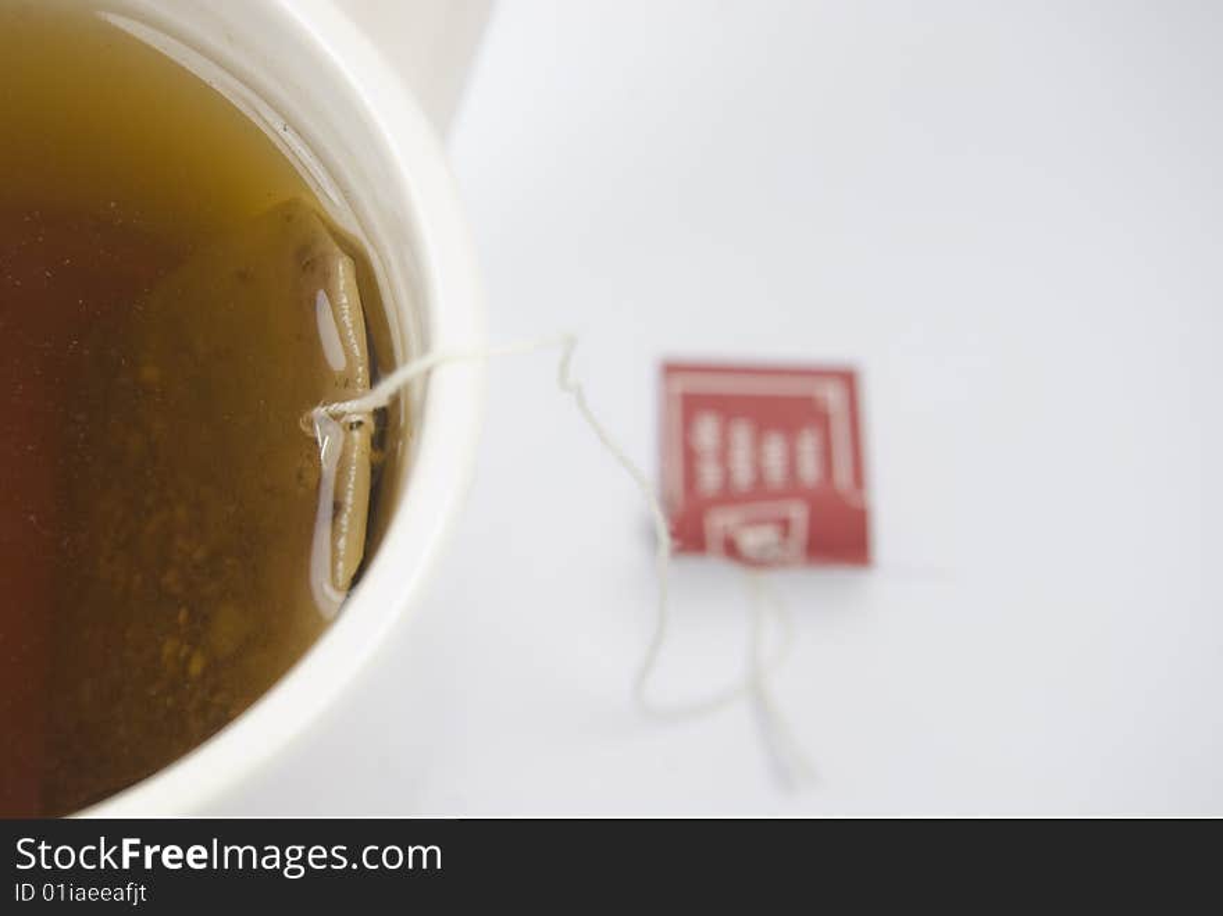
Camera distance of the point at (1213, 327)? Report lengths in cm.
25.2cm

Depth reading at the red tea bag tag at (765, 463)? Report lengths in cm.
24.0cm

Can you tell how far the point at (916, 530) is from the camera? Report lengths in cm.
24.0cm

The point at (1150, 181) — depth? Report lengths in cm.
25.4cm

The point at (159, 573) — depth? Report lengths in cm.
17.5cm

